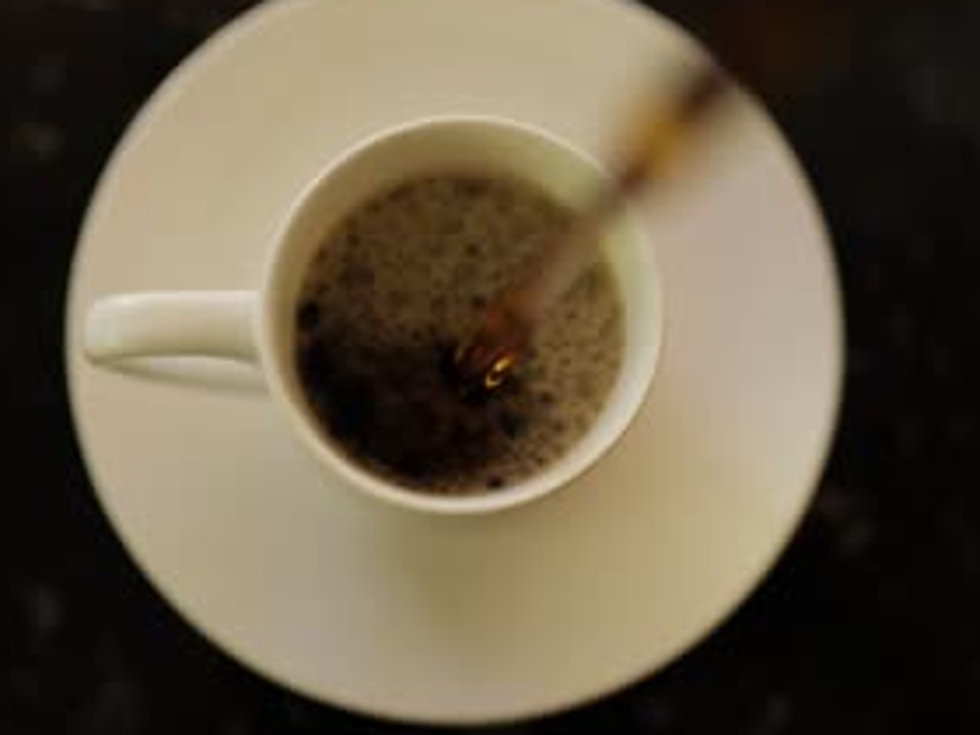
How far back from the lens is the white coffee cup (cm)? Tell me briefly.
About 45.1 centimetres.
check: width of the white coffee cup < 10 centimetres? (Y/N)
Y
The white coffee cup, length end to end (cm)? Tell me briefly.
It's about 10.3 centimetres long.
